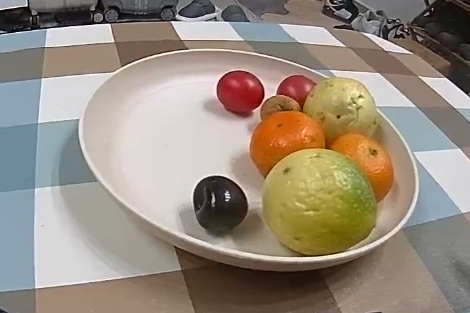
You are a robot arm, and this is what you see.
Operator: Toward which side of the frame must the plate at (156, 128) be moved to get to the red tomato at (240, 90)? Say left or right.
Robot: right
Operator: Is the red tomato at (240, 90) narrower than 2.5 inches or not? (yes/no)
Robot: yes
